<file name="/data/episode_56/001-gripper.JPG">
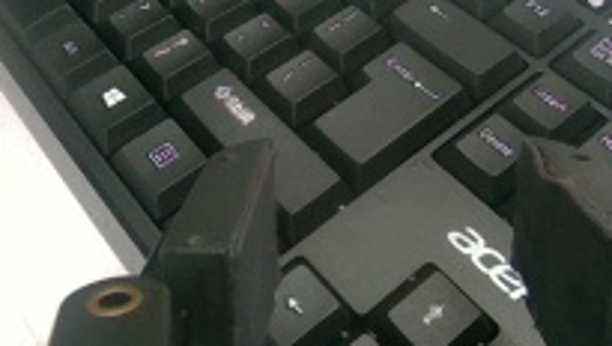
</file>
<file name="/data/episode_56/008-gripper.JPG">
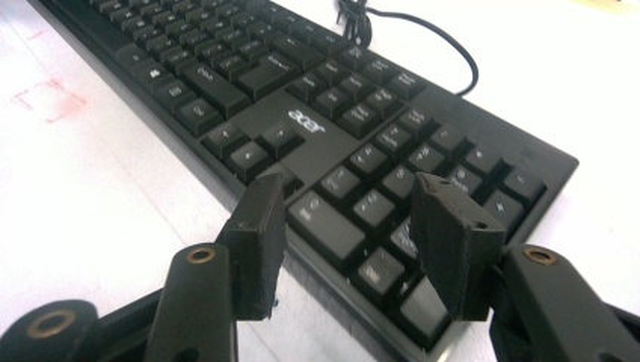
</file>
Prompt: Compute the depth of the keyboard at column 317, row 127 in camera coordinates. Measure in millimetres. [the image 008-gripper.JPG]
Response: 170 millimeters.

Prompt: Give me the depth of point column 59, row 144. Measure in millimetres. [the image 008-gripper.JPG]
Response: 184 millimeters.

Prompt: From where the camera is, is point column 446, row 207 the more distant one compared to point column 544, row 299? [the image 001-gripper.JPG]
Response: Yes.

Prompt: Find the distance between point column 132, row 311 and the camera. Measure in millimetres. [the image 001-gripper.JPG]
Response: 69 millimeters.

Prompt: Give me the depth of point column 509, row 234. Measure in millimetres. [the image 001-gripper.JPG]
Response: 134 millimeters.

